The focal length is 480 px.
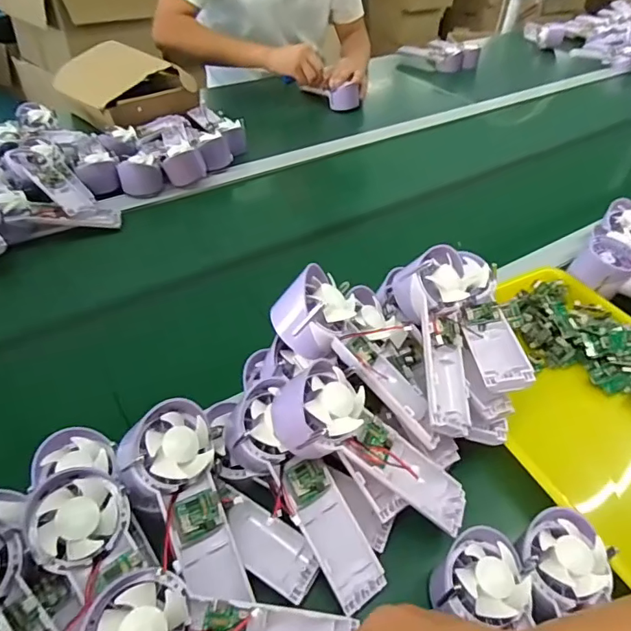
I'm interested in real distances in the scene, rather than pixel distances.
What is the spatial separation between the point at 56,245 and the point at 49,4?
170.4cm

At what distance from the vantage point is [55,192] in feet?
2.249

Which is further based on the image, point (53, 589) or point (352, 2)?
point (352, 2)

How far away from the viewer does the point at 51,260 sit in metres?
0.601

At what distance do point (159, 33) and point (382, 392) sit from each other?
96.7 centimetres

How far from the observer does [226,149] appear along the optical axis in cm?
80.9

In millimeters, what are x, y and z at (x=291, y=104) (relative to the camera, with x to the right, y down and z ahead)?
(-60, -524, 1192)

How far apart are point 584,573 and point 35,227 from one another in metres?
0.730

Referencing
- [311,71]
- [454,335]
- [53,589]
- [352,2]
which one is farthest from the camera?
[352,2]

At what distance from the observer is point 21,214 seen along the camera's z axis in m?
0.651

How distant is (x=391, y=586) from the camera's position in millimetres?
357

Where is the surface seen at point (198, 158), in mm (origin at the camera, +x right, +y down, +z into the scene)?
(-188, -252, 770)

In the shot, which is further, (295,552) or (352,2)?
(352,2)

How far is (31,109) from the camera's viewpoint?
84.6 centimetres

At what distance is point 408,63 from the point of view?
4.065ft

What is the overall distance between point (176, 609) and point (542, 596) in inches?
9.75

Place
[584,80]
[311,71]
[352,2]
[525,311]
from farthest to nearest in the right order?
[584,80]
[352,2]
[311,71]
[525,311]

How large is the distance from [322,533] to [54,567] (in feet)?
0.595

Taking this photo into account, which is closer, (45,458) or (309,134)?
(45,458)

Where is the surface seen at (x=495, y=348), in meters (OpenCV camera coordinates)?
(0.163, 0.030, 0.435)

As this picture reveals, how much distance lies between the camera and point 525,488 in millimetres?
431

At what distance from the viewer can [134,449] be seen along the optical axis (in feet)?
1.079

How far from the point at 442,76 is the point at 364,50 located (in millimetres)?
211
